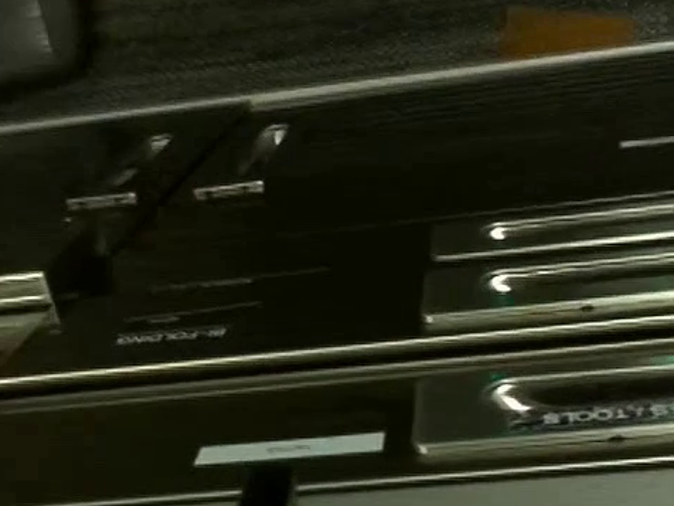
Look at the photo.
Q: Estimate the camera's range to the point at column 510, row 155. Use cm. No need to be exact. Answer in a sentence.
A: The point at column 510, row 155 sits 67 cm from the camera.
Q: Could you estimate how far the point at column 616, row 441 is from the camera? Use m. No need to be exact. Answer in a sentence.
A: The point at column 616, row 441 sits 0.33 m from the camera.
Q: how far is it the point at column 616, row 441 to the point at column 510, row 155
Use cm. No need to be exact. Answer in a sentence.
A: The segment joining the point at column 616, row 441 and the point at column 510, row 155 has a length of 37 cm.
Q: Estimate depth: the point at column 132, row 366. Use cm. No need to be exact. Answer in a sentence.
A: The point at column 132, row 366 appears at a camera distance of 44 cm.
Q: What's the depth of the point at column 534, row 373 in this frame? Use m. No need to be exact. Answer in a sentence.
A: From where the picture was taken, the point at column 534, row 373 is about 0.38 m away.
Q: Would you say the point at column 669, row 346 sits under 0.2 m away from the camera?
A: No
